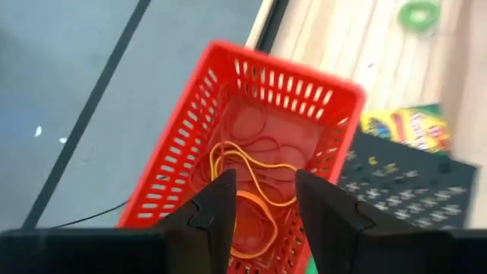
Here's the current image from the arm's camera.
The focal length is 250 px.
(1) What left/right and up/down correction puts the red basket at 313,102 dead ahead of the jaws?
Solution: right: 4.1 centimeters, up: 1.8 centimeters
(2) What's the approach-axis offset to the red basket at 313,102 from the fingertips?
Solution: about 8.8 centimeters
